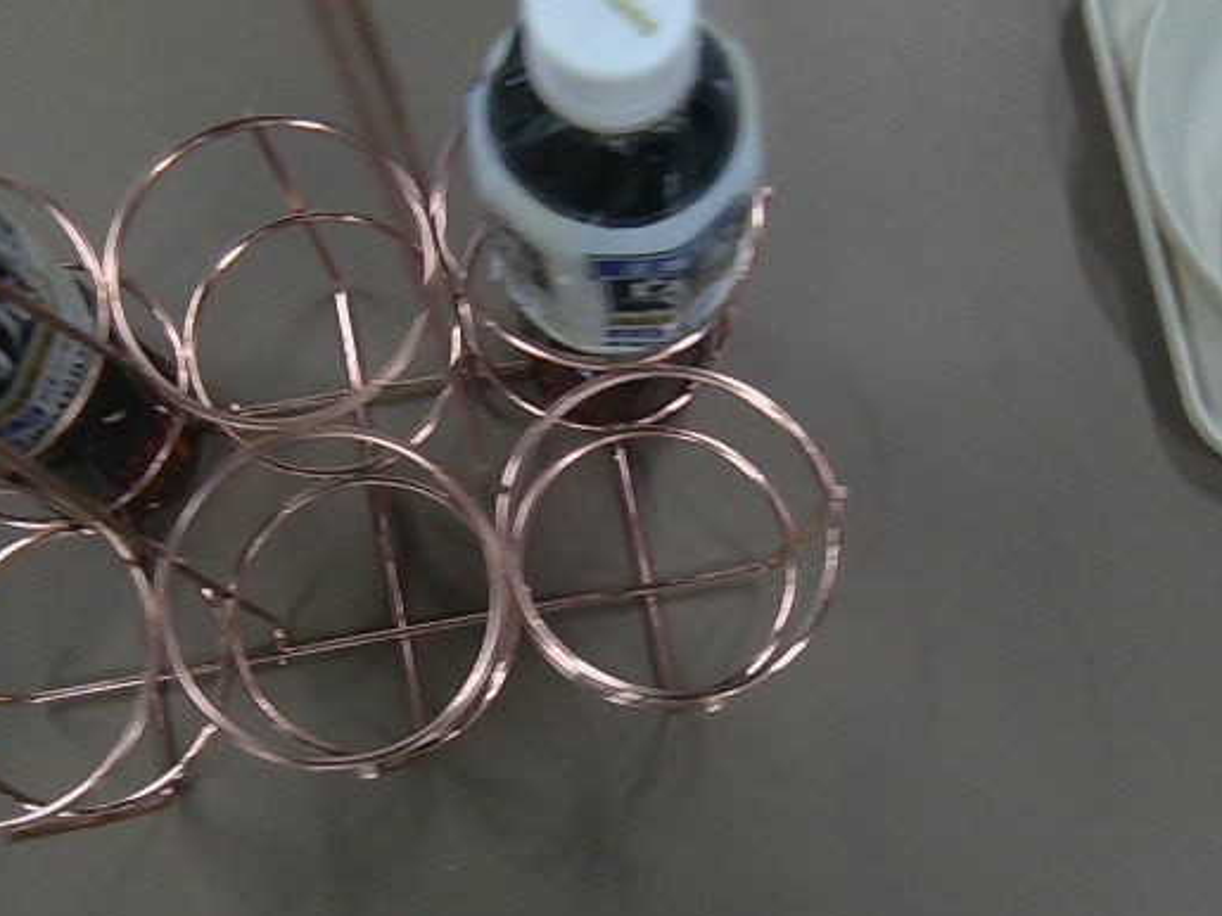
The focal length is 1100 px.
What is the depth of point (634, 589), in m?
0.373
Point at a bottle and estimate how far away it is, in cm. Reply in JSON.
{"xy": [611, 107], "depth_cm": 23.1}
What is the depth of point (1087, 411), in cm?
39.1
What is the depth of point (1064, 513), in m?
0.385
